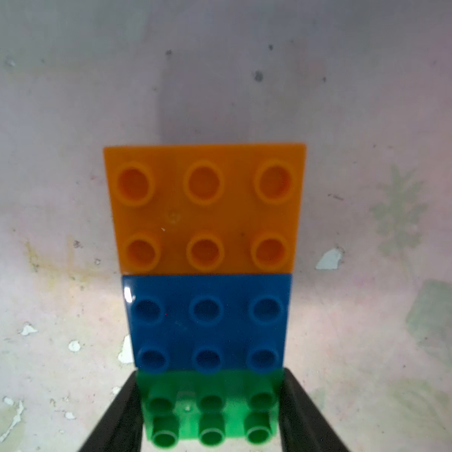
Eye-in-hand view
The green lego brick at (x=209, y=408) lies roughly 1.6 cm from the fingertips.
